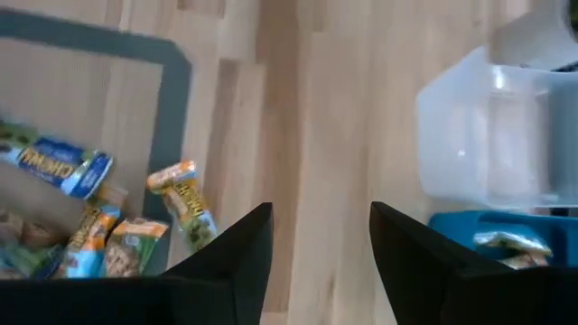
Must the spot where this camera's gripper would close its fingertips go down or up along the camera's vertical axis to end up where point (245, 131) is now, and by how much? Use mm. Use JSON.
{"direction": "up", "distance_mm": 48}

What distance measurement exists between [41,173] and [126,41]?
12.8 cm

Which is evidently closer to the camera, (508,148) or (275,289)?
(275,289)

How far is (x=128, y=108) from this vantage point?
249 mm

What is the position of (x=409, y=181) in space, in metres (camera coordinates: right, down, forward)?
(0.124, 0.020, 0.311)

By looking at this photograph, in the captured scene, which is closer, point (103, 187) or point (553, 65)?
point (103, 187)

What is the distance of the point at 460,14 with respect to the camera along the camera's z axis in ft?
1.147

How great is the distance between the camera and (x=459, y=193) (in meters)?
0.325

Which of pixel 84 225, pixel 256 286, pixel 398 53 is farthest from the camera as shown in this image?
pixel 398 53

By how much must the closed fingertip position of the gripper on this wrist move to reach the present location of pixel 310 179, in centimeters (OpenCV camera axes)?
(0.6, -0.3, 17.5)

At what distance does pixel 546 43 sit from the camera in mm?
303

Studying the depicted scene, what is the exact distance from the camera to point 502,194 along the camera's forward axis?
13.36 inches

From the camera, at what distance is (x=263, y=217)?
9.1cm

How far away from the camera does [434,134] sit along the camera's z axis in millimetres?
325

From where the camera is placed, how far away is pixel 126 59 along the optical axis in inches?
9.95

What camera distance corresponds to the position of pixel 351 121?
0.301 meters

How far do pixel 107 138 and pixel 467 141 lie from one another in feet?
1.202

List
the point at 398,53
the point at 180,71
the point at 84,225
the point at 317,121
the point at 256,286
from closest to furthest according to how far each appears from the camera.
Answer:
the point at 256,286
the point at 84,225
the point at 180,71
the point at 317,121
the point at 398,53

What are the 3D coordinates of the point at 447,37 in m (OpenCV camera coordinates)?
(0.181, -0.148, 0.342)

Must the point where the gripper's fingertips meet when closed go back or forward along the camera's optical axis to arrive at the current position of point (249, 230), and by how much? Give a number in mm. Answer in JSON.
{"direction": "back", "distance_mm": 29}

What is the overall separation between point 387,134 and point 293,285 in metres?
0.180

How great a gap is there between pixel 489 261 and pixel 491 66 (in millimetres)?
378

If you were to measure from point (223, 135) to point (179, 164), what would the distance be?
0.047m

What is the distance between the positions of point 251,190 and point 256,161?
0.028 meters

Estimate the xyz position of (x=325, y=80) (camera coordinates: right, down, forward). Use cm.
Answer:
(3.3, -8.4, 29.8)

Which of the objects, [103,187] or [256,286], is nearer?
[256,286]

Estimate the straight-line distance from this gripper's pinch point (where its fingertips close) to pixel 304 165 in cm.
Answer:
17.6
